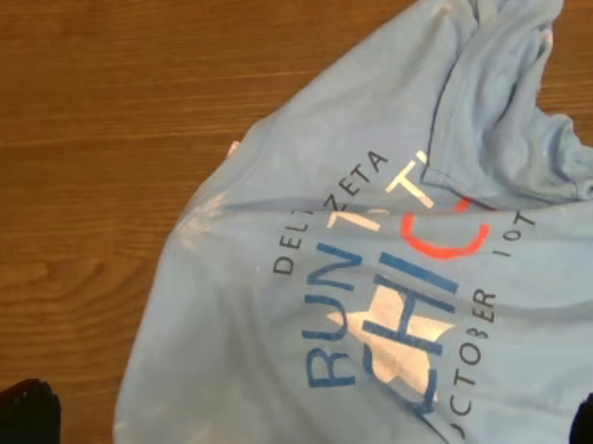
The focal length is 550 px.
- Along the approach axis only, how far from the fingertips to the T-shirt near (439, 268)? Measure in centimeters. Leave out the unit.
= 24.0
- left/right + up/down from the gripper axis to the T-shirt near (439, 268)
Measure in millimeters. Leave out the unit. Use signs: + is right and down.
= (79, 117)
